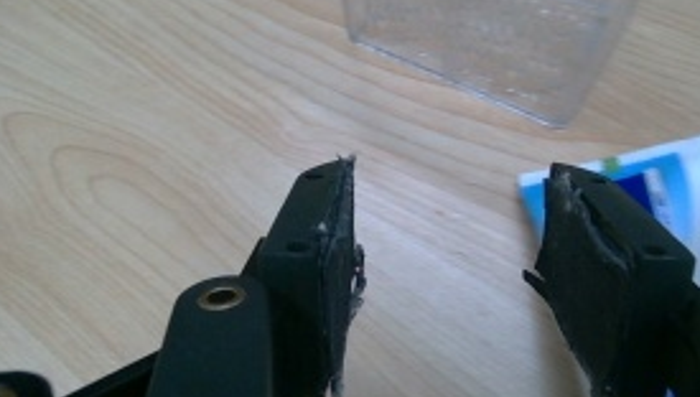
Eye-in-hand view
Operator: Given 40 mm, is point x=645, y=321 nearer the camera than that?
Robot: no
Operator: From the viewpoint of this shot, is point x=456, y=316 under 200 mm away?
Robot: yes
Operator: If I'm looking through this camera, how far away is point x=579, y=281? (Unit: mm)
Robot: Close to 90 mm.
Operator: How far does point x=324, y=372 lie from the point of view of this shot? (Unit: mm)
Robot: Around 82 mm.
